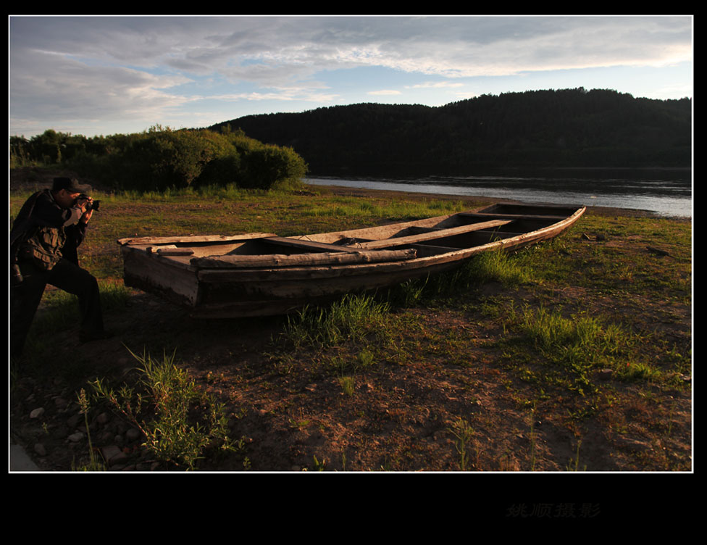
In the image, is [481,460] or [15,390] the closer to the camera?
[481,460]

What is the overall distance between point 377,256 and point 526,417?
2.16 m

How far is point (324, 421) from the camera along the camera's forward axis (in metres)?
3.13

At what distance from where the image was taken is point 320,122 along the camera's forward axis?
193ft

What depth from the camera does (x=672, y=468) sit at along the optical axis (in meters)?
2.60

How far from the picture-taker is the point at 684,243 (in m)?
8.25

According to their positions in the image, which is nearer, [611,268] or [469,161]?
[611,268]

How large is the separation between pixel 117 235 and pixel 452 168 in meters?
43.3

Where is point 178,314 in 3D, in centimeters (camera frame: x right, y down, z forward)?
(-184, 44, 495)

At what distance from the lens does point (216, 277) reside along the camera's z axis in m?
3.79

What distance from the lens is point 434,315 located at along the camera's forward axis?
16.0ft

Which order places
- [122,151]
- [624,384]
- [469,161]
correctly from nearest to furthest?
[624,384], [122,151], [469,161]

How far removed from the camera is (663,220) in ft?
39.1

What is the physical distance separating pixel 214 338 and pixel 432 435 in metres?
2.35

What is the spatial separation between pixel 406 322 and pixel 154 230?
6.71m

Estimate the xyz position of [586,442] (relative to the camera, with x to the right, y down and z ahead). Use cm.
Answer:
(140, 102, 282)

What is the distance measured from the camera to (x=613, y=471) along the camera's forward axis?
8.49ft

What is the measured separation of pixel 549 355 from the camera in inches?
151

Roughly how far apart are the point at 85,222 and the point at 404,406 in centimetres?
332

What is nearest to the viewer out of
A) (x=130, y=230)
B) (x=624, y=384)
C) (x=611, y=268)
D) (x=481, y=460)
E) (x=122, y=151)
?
(x=481, y=460)

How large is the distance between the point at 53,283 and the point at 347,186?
2413 cm

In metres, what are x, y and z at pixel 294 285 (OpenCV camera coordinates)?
(-0.53, 0.12, 4.20)

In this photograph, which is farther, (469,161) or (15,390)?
(469,161)
